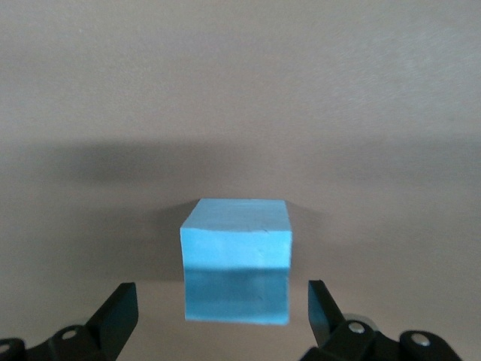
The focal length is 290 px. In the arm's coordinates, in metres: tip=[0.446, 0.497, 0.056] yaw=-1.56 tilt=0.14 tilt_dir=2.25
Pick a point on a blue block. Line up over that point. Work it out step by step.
Blue block: pixel (236, 241)
Going straight down, the gripper lands at: (223, 287)
Gap right in the picture: about 0.010 m
Gap up in the picture: about 0.036 m
Picture right, in the arm's axes = (cos(yaw), sin(yaw)) = (cos(-1.56), sin(-1.56)) = (0.011, -1.000)
Picture up, in the arm's axes = (-sin(yaw), cos(yaw)) = (1.000, 0.011)
Move = gap right * picture right + gap up * picture up = 0.010 * (0.011, -1.000) + 0.036 * (1.000, 0.011) = (0.036, -0.010) m
New position = tip + move = (0.446, 0.497) + (0.036, -0.010) = (0.482, 0.487) m
Distance to move = sqrt(0.036^2 + (-0.010)^2) = 0.037 m
Lined up before the move (within 0.02 m)? 0.037 >= 0.02, so no
